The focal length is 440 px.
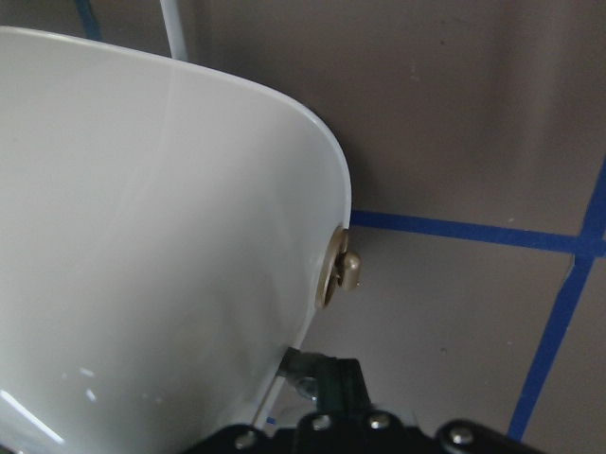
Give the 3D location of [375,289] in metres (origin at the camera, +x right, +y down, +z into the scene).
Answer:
(0.043, 0.039, 0.271)

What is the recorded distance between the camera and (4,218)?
12.3cm

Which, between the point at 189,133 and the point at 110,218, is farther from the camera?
the point at 189,133

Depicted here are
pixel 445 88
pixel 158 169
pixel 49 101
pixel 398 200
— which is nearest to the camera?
pixel 158 169

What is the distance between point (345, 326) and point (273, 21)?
0.197 m

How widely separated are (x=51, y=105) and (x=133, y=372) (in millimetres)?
110

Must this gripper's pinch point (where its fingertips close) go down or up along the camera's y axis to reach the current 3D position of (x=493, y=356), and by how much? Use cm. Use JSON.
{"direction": "down", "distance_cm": 2.2}

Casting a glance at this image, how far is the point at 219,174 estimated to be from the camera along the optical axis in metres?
0.145

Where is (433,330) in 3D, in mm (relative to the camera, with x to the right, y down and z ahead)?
(80, 65, 275)

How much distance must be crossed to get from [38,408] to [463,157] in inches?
7.24

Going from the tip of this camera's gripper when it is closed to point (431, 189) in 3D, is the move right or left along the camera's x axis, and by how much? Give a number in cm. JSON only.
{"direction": "right", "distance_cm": 5.1}

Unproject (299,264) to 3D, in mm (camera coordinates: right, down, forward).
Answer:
(-2, 14, 162)

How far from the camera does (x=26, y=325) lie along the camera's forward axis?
0.105m

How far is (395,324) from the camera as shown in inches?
11.18

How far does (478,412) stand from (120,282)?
28.3 centimetres

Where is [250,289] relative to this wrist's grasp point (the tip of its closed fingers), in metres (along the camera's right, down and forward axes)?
(-0.029, -0.038, -0.021)

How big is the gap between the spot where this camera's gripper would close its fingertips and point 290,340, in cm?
2.3

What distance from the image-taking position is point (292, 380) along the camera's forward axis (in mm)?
162

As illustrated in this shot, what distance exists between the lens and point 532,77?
0.173m

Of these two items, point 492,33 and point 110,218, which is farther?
point 492,33

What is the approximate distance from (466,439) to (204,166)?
0.108 m

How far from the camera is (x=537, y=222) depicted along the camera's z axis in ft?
0.686

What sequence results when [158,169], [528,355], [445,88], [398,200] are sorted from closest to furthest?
[158,169], [445,88], [398,200], [528,355]

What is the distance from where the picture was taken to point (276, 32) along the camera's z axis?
0.647ft

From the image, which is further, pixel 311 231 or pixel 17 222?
pixel 311 231

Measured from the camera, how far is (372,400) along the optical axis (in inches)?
13.54

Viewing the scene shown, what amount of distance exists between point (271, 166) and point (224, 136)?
0.020m
